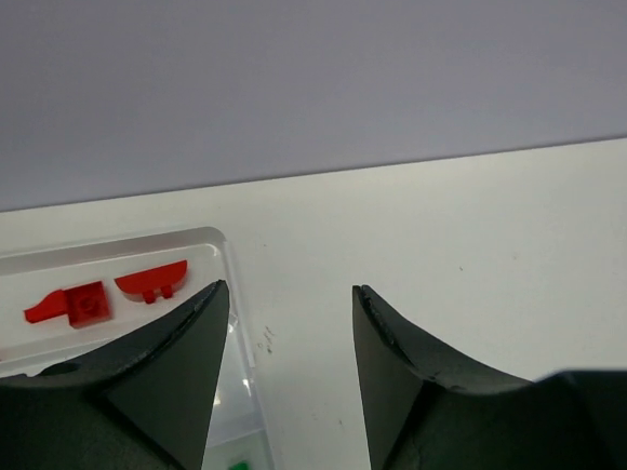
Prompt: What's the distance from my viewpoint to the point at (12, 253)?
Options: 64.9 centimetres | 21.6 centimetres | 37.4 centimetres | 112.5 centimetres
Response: 37.4 centimetres

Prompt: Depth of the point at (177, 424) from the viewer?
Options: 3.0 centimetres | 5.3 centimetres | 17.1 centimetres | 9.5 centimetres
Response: 9.5 centimetres

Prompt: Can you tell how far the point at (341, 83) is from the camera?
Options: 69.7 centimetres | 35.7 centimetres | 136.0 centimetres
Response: 35.7 centimetres

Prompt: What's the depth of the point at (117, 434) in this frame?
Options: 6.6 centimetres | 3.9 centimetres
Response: 6.6 centimetres

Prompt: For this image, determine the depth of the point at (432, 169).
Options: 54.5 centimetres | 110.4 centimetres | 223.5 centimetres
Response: 54.5 centimetres

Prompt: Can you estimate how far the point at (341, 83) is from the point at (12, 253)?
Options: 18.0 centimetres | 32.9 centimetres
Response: 32.9 centimetres

